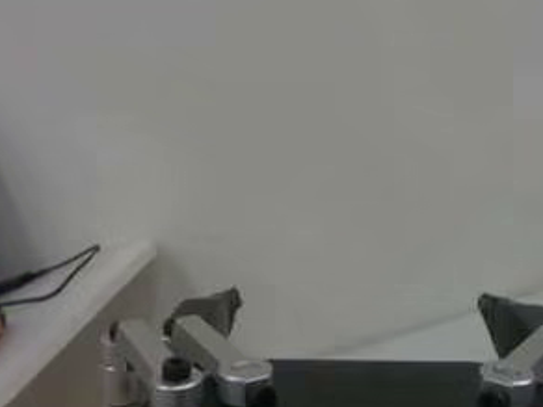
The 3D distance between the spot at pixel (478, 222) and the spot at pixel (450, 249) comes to 4.5cm.
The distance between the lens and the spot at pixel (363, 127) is 67.3cm.
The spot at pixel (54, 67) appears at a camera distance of 72.4cm.
